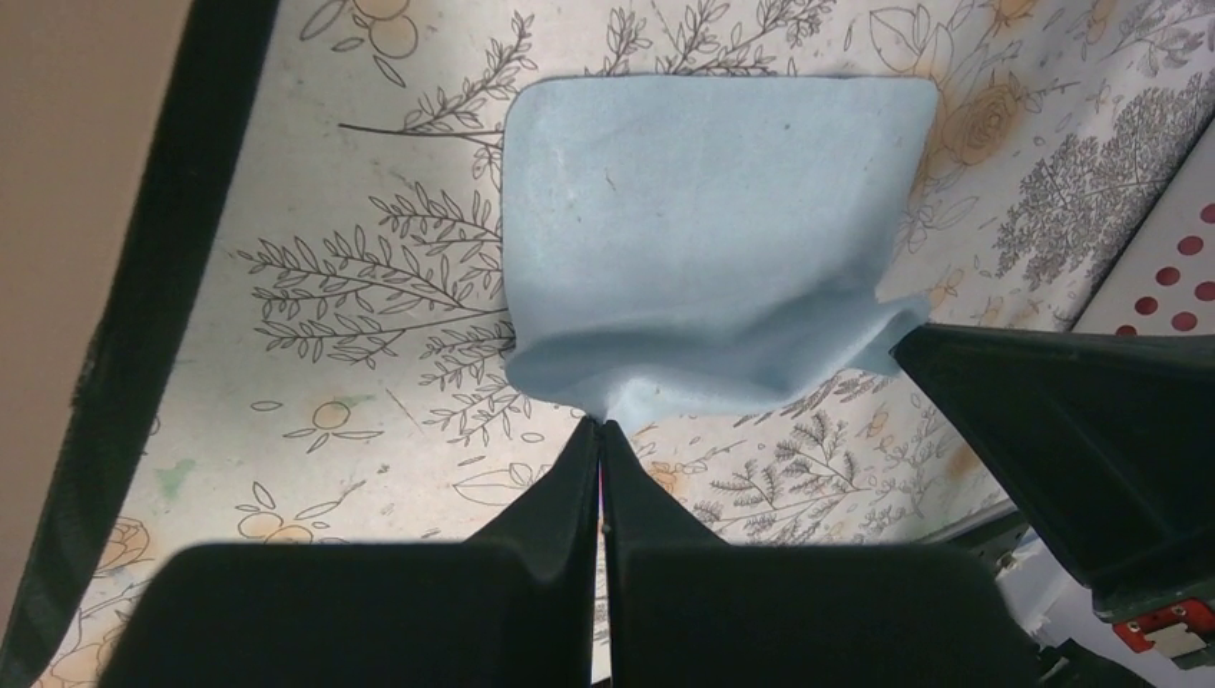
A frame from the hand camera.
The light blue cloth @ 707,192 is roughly 8.7cm across.
